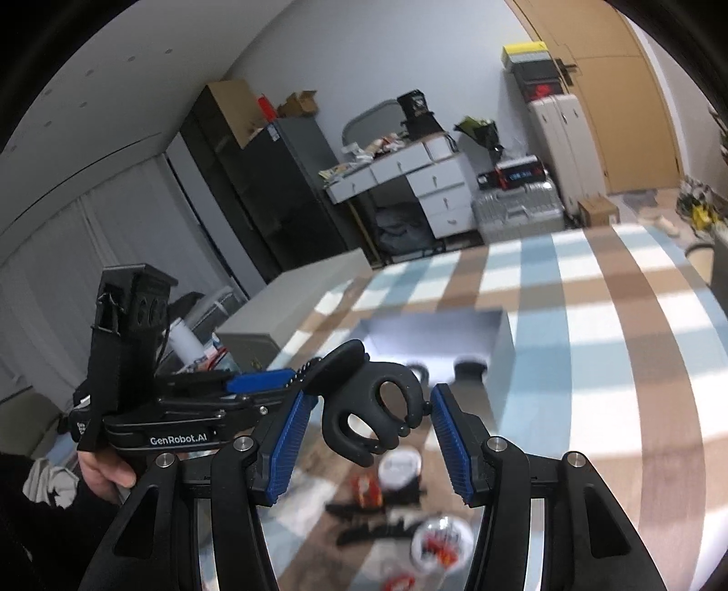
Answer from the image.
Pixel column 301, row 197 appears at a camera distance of 2.0 meters.
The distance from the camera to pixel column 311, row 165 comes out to 1.9 meters.
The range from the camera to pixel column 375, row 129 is 1.8 meters.
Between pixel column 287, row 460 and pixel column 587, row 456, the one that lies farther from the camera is pixel column 587, row 456.
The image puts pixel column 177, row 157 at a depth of 2.3 meters.
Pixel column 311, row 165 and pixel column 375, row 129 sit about 0.6 meters from each other.
